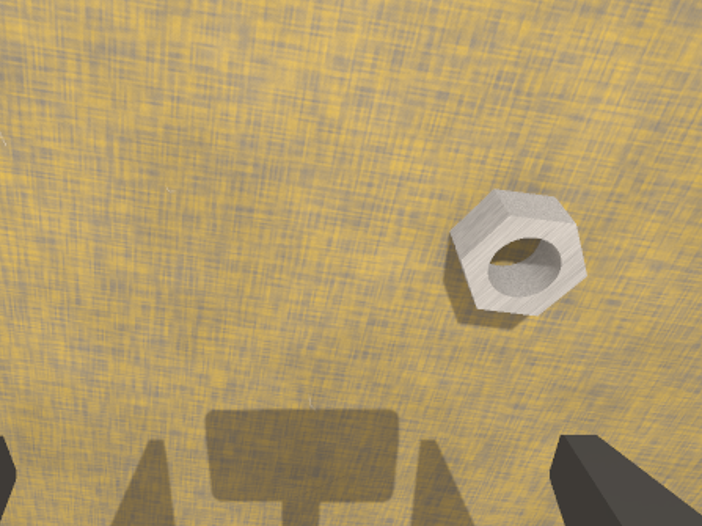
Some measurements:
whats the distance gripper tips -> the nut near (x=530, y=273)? 11cm
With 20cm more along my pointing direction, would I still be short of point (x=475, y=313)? no
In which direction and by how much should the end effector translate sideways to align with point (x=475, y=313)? 6cm to the right
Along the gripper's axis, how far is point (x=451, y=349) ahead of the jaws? 9cm
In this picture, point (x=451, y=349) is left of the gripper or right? right
